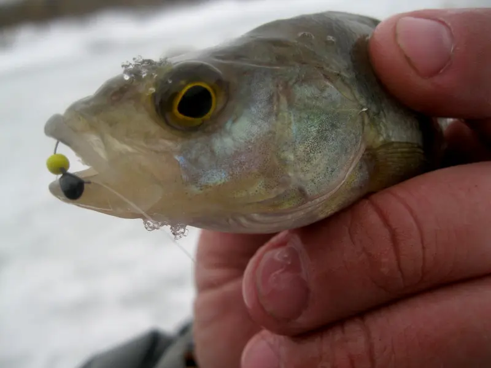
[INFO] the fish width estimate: 35 millimetres
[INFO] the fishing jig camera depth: 113 millimetres
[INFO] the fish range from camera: 117 millimetres
